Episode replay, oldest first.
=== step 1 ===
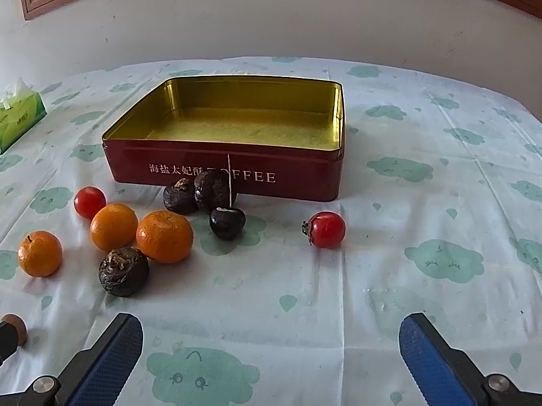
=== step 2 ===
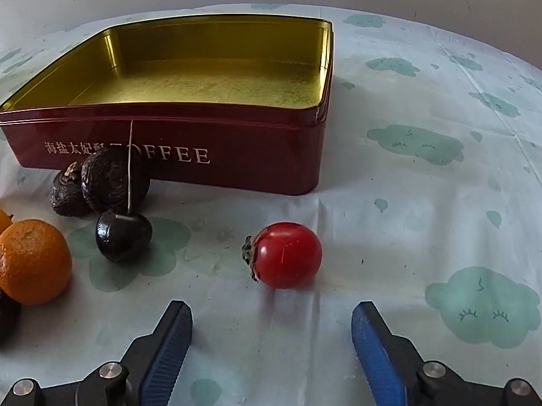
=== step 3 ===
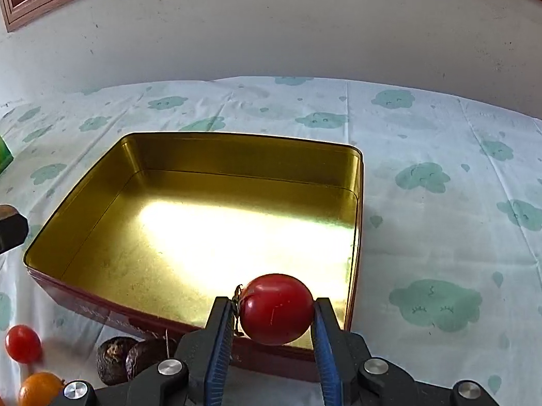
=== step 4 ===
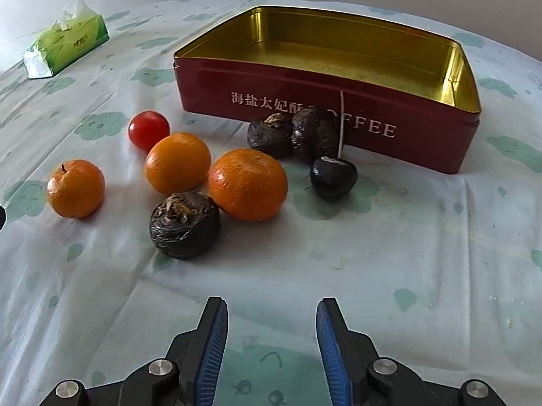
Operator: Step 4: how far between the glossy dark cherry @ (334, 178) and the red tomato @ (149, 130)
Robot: Around 5.2 inches.
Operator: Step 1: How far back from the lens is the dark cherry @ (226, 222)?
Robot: I'd say 9.3 inches.
